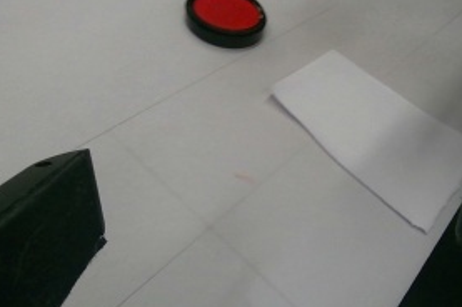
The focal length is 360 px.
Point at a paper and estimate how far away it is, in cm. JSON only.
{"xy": [377, 135], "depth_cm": 27.5}
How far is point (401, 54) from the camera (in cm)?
34.3
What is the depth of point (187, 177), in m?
0.221
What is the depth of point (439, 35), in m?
0.377
